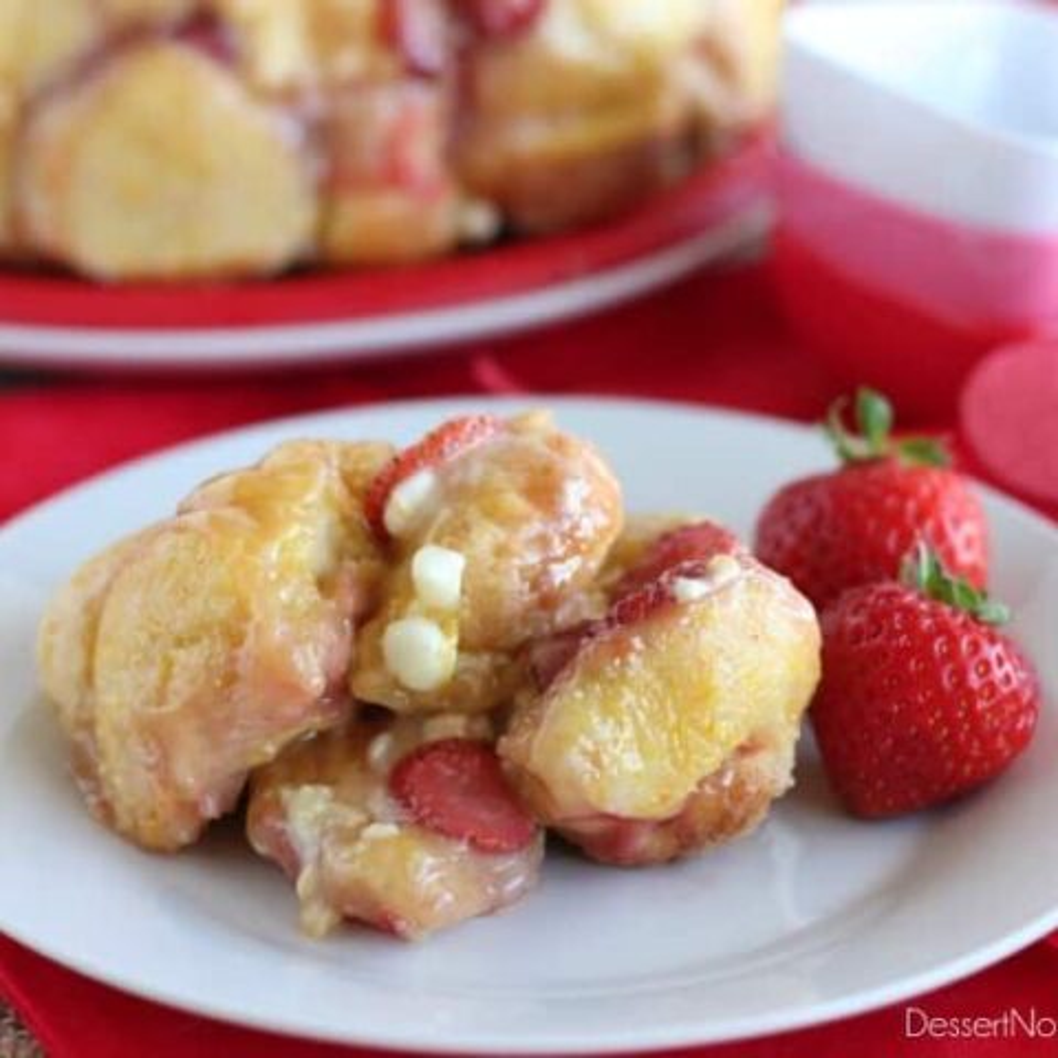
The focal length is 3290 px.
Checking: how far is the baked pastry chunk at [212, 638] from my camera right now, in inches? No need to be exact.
19
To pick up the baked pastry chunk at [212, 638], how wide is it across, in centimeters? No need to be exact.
4
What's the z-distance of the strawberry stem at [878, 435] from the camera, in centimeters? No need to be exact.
57
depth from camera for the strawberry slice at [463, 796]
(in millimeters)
490
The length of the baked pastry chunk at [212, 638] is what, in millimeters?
67
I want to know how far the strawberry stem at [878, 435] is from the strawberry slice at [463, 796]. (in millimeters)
118
